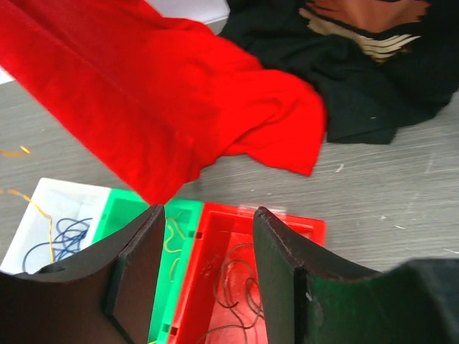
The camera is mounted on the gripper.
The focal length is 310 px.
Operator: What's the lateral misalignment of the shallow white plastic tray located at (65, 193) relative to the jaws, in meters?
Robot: The left/right gap between the gripper fingers and the shallow white plastic tray located at (65, 193) measures 0.192 meters to the left.
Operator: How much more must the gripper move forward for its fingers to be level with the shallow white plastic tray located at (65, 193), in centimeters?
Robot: In the pointing direction, the distance still to close between the jaws and the shallow white plastic tray located at (65, 193) is 16.4 centimeters.
